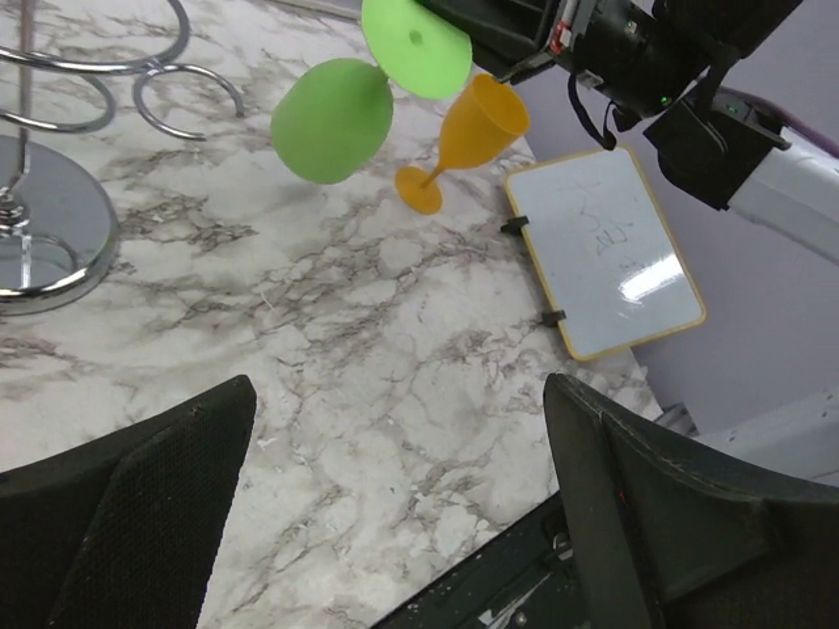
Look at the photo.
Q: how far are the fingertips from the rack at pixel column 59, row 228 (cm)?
37.6 centimetres

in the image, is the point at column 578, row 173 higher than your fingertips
yes

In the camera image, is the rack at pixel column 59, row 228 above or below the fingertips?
above

